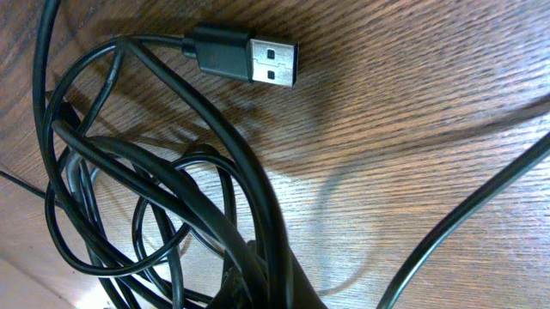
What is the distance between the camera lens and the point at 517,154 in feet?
0.236

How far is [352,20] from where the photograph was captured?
0.068 m

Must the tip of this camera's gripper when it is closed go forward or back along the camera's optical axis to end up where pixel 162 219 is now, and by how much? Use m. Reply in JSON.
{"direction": "forward", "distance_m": 0.035}

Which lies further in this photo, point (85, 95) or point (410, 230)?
point (85, 95)

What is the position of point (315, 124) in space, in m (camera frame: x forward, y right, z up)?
(0.091, 0.014, 0.009)

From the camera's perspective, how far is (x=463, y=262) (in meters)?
0.103

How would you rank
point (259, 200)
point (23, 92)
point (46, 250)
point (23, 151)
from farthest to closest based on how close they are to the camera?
1. point (46, 250)
2. point (23, 151)
3. point (23, 92)
4. point (259, 200)

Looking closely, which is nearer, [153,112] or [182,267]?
[153,112]

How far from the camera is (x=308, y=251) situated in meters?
0.139

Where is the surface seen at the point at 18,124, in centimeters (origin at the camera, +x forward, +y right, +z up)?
(18.0, -16.6, 1.9)

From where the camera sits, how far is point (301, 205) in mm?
119

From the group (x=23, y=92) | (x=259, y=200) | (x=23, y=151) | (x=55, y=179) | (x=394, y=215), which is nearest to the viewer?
(x=259, y=200)

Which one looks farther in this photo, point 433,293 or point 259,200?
point 433,293

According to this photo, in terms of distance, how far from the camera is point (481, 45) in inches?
2.39

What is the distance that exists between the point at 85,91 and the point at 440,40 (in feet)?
0.464

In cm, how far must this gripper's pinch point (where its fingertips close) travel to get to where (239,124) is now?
4.8

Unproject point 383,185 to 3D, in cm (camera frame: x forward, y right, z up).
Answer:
(9.5, 3.8, -1.1)

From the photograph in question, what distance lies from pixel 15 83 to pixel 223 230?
159 millimetres

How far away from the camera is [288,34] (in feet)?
0.249

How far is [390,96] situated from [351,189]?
0.039 meters

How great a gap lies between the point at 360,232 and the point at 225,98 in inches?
2.99

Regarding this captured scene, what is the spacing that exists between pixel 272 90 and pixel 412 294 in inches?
4.51

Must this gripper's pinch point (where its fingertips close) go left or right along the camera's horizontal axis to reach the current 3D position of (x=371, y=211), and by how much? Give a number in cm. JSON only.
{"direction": "right", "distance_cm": 3.8}

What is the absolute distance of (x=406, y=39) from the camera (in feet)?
0.216

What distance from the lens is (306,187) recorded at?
4.38 inches

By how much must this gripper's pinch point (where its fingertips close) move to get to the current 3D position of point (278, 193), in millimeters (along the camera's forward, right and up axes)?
(25, 3, 18)
